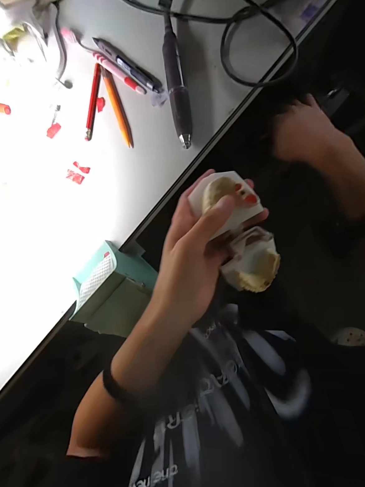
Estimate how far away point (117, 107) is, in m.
0.350
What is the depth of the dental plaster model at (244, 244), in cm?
26.8
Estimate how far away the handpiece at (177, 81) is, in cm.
33.3
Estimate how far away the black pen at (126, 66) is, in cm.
35.5
